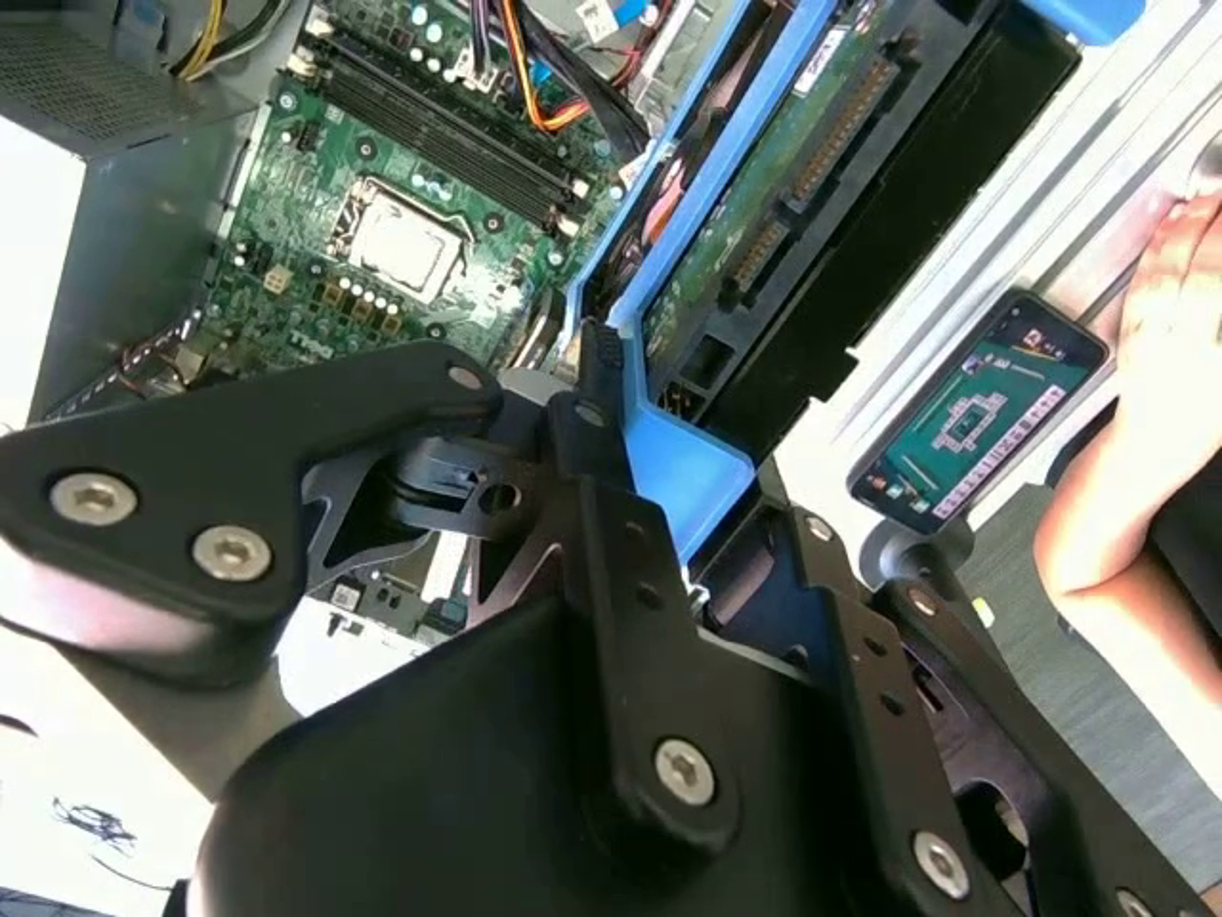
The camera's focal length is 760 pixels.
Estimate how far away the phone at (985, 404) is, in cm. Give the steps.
True span ≈ 16.2 cm
Opposite edges: (887, 514), (1065, 317)
Span in pixels = √((1065 − 887)² + (514 − 317)²) = 266 px
Depth = focal length × true span ÷ span in pixels = 760 × 16.2 ÷ 266 = 46.3 cm
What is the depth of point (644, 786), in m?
0.06
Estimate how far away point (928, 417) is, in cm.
47.9
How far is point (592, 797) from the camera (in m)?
0.06
